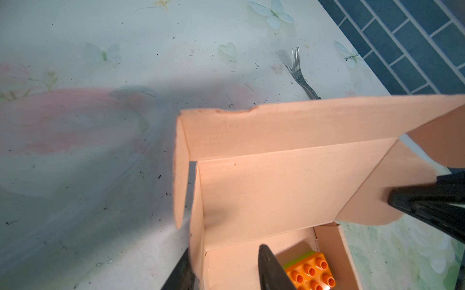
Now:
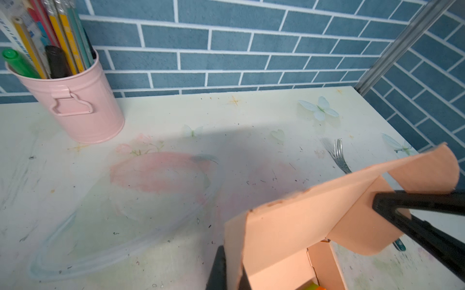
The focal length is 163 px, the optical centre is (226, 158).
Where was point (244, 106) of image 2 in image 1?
[177, 10]
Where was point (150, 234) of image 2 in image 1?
[73, 208]
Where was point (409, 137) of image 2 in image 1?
[356, 44]
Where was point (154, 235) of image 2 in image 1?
[80, 207]
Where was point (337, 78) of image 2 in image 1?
out of view
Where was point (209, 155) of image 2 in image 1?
[139, 86]
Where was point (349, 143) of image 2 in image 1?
[305, 54]
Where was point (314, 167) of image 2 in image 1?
[272, 85]
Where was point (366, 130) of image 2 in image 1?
[320, 38]
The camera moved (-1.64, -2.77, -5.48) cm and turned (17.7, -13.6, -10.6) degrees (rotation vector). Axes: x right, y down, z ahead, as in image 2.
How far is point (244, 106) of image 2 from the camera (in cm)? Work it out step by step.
Match in image 1: (177, 10)
Lens distortion: small, but non-square pixels can throw off triangulation
Depth by eye ≈ 42.2 cm
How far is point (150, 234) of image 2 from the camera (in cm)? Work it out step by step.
Match in image 1: (73, 208)
Lens distortion: small, but non-square pixels can throw off triangulation
Depth by eye ≈ 23.7 cm
